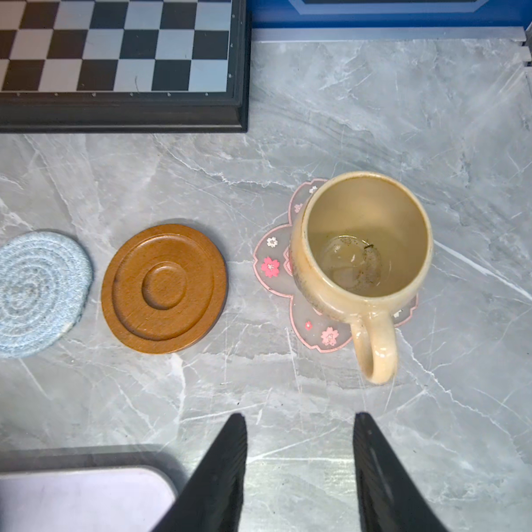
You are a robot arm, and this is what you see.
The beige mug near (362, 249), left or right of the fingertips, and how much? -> 0.06 m to the right
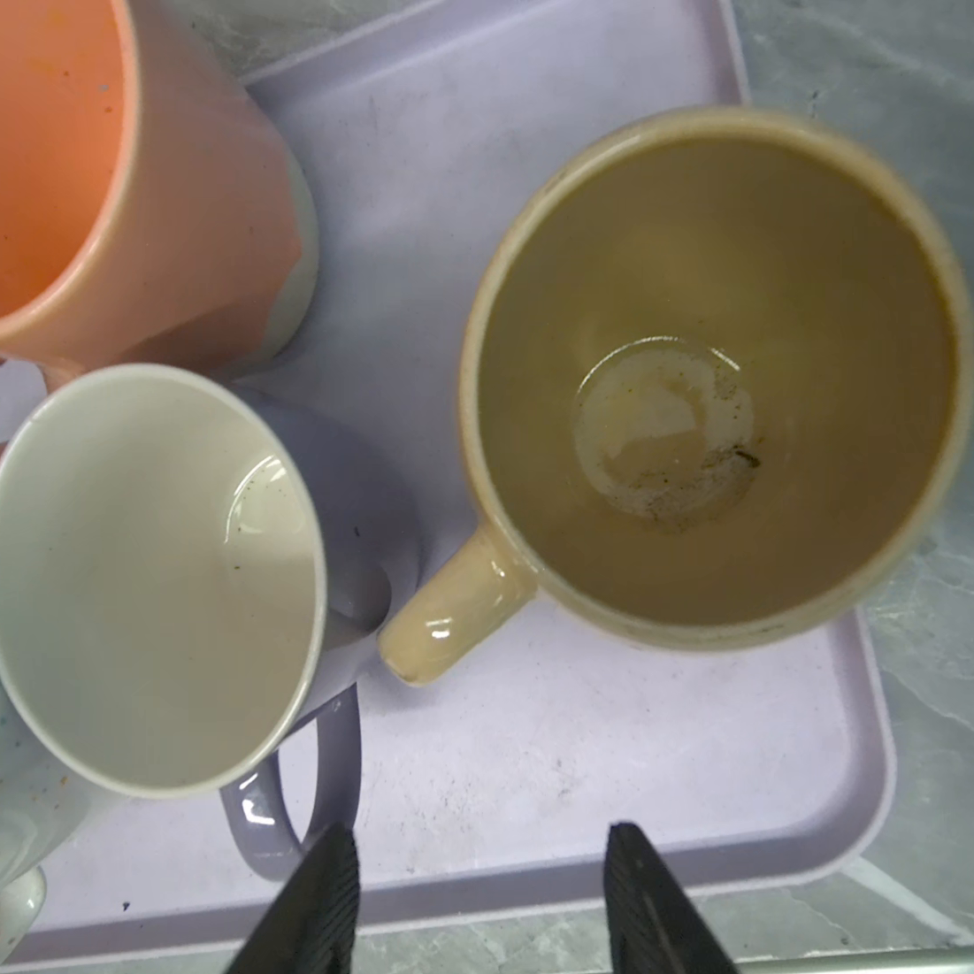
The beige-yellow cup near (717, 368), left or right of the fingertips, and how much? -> 0.07 m to the right
